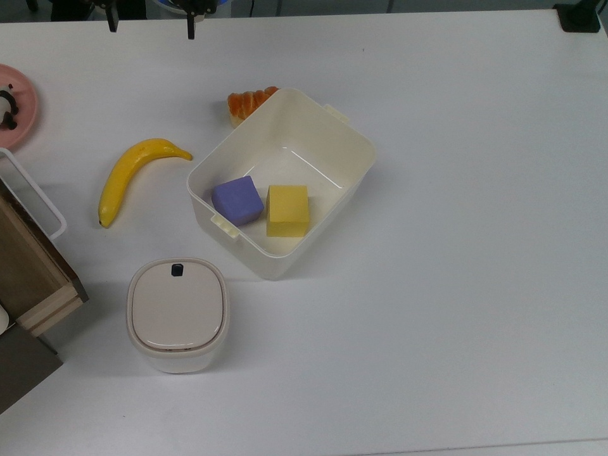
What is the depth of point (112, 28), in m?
0.66
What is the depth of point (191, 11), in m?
0.63
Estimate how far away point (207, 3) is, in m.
0.62
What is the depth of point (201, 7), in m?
0.63
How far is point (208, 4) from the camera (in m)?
0.62
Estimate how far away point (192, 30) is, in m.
0.66
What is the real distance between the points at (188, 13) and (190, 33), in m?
0.03
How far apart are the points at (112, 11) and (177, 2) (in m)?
0.08
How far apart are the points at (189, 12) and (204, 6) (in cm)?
2.1
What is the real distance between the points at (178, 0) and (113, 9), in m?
0.09
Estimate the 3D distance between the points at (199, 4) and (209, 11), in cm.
1.5
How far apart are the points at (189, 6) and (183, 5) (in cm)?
0.7
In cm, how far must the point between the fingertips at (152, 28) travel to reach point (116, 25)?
4.2
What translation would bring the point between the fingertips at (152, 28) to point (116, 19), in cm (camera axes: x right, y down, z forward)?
-4.2, -1.0, -0.3
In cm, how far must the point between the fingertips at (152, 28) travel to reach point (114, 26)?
4.4
